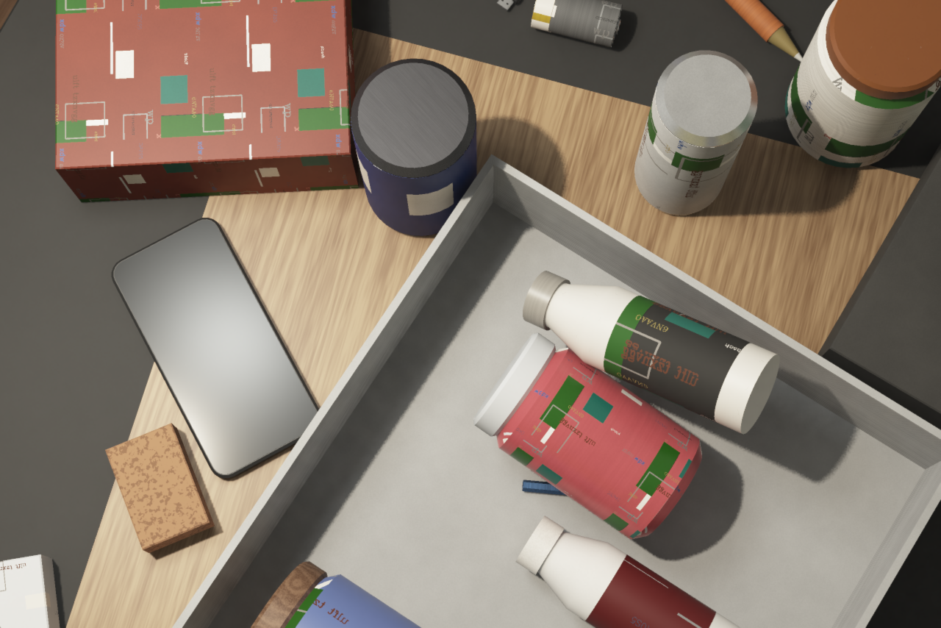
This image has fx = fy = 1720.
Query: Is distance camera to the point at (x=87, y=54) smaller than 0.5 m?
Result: no
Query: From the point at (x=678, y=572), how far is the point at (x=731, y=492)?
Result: roughly 0.05 m
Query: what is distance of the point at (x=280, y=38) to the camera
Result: roughly 0.97 m
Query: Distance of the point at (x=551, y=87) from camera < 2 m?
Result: yes
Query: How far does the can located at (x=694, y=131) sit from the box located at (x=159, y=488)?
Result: roughly 0.35 m
